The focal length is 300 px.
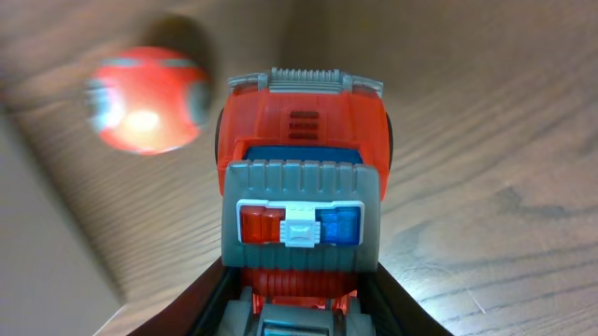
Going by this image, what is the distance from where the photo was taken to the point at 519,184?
189mm

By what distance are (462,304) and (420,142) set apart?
11.8cm

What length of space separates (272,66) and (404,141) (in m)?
0.10

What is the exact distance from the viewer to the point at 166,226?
218 millimetres

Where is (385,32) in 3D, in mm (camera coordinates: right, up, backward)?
(53, 80, -180)

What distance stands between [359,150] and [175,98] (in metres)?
0.10

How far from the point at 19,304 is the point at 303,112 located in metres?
0.24

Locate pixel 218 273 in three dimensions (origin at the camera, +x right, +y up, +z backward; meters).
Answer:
(-0.021, -0.029, -0.081)

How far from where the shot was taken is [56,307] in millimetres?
222

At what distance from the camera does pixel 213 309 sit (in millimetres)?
71

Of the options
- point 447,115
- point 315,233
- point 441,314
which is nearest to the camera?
point 315,233

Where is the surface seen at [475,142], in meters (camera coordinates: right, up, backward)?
(0.111, 0.015, -0.187)

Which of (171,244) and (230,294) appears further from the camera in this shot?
(171,244)

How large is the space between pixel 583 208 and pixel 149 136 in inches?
10.27

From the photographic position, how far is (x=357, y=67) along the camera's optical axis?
0.608 ft

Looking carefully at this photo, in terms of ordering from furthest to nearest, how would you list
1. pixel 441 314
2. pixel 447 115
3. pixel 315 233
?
pixel 441 314 > pixel 447 115 > pixel 315 233

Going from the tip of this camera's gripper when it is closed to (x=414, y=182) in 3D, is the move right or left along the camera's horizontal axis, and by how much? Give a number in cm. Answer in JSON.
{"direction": "right", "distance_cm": 7.6}

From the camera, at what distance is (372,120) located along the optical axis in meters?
0.09

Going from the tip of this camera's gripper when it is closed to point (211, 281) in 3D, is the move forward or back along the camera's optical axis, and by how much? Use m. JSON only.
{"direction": "back", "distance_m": 0.017}

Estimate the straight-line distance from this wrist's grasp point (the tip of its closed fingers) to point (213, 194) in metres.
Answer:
0.13

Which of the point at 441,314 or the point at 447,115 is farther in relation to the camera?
the point at 441,314

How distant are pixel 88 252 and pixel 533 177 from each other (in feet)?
1.03

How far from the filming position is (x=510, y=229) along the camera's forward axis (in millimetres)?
195

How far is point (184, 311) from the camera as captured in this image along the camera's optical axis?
6.4 cm

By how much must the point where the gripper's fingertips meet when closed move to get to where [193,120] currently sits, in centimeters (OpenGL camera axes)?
(-5.5, 6.0, -6.9)

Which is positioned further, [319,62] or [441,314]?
[441,314]

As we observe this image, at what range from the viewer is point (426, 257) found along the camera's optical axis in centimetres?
20.4
